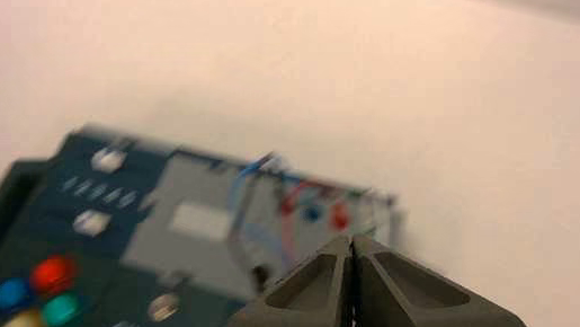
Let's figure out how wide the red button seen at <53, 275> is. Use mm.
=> Around 31 mm, I'd say.
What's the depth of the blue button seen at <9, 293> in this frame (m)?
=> Depth: 0.370 m.
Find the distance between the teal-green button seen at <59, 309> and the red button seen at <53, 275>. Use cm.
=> About 2.8 cm, straight-line.
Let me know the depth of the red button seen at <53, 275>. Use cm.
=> That's 37.2 cm.
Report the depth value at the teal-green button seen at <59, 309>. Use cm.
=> Depth: 36.0 cm.
